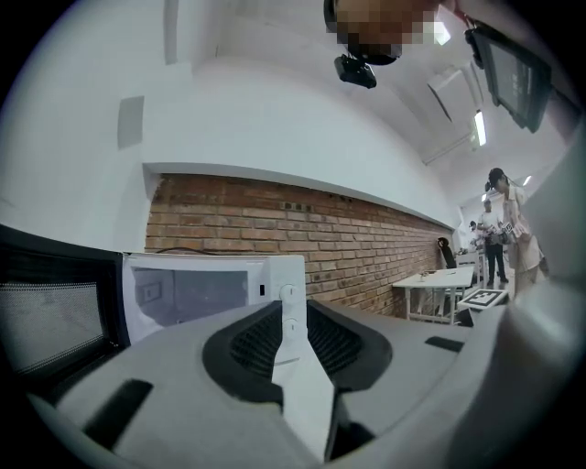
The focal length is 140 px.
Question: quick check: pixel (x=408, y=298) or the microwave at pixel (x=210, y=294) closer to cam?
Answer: Should be the microwave at pixel (x=210, y=294).

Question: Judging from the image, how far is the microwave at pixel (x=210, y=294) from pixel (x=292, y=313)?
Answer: It's about 18 cm.

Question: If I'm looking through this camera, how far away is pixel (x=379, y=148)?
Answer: The camera is 111 cm from pixel (x=379, y=148).

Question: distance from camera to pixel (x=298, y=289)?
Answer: About 28 cm.

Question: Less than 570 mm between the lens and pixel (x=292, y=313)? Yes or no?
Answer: yes

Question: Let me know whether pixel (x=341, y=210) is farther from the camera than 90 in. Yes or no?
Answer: no

